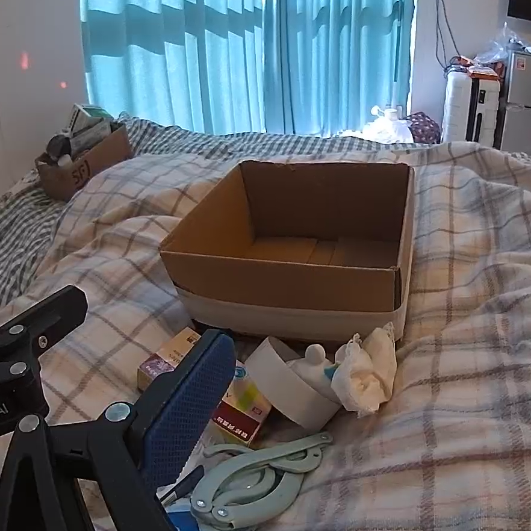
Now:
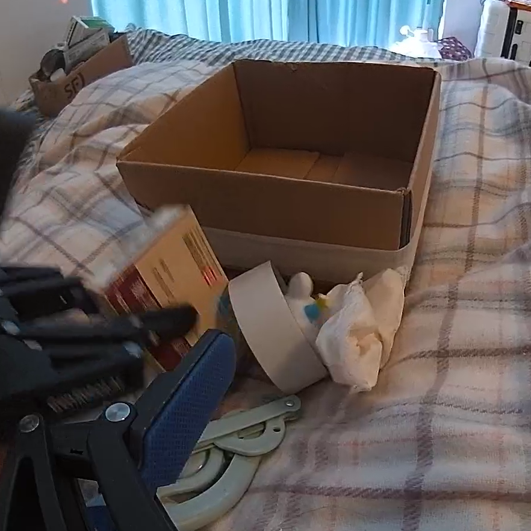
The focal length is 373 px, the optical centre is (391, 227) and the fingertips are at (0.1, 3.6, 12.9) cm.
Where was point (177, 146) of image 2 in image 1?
[202, 238]
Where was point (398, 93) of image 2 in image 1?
[380, 187]
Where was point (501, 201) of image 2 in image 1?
[471, 266]
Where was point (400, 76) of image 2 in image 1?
[381, 173]
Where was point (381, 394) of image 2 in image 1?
[394, 413]
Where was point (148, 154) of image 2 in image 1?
[182, 245]
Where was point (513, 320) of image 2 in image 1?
[484, 354]
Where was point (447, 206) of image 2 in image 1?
[427, 276]
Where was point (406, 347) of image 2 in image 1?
[406, 380]
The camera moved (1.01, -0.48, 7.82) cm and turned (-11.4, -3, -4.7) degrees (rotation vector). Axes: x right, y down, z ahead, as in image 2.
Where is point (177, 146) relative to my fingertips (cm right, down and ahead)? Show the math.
Match in image 1: (202, 238)
Lens distortion: too large to triangulate
Depth ≈ 28.4 cm
Right of the camera ≈ -18.9 cm
Down from the camera ≈ -7.1 cm
From the fingertips = (right, down, depth) - fingertips = (-18.9, -7.1, 28.4) - (0.1, 3.6, 12.9) = (-19.0, -10.7, 15.5) cm
Between the fingers? no
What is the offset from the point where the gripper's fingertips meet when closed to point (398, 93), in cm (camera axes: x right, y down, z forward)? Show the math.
Match in image 1: (380, 187)
Lens distortion: too large to triangulate
Depth ≈ 33.9 cm
Right of the camera ≈ 0.7 cm
Down from the camera ≈ -12.8 cm
From the fingertips = (right, down, depth) - fingertips = (0.7, -12.8, 33.9) - (0.1, 3.6, 12.9) = (0.6, -16.4, 21.0) cm
Between the fingers? no
